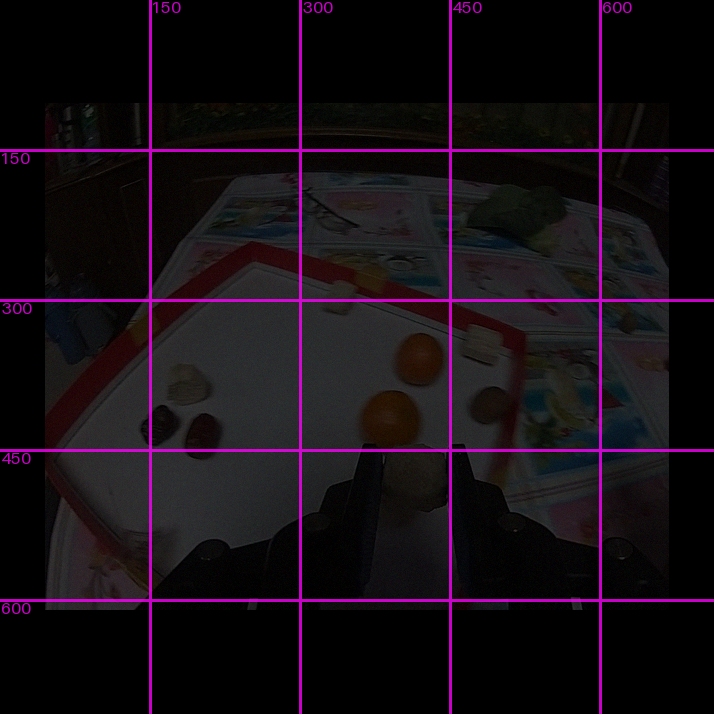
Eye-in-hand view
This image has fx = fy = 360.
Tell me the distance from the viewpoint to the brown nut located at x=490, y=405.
0.20 m
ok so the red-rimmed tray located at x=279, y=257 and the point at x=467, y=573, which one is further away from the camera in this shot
the red-rimmed tray located at x=279, y=257
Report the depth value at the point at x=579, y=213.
0.46 m
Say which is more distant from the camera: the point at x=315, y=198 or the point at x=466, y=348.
the point at x=315, y=198
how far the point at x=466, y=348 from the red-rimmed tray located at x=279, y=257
0.18 m
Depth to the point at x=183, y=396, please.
0.20 m
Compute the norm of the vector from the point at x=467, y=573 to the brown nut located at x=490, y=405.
0.15 m
